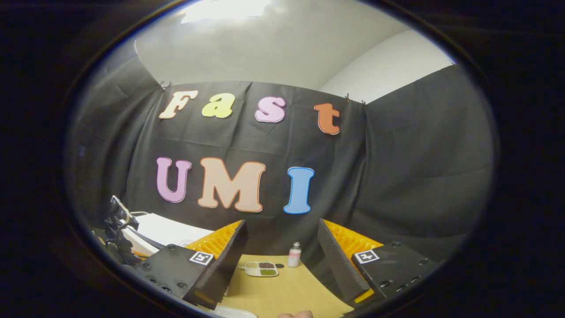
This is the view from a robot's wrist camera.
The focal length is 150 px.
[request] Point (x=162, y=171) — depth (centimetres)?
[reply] 65.7 centimetres
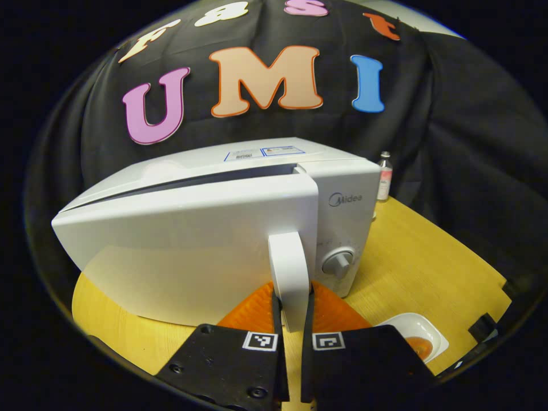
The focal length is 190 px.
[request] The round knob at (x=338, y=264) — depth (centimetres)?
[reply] 15.6 centimetres
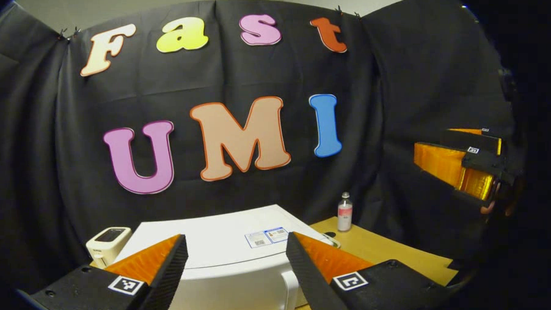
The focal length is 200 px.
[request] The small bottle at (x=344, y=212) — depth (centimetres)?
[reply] 70.6 centimetres
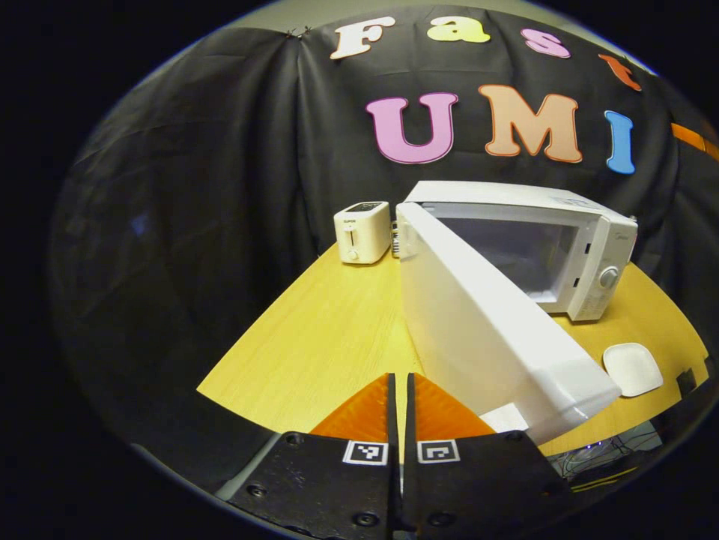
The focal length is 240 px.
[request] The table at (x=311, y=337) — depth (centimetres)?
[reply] 44.6 centimetres
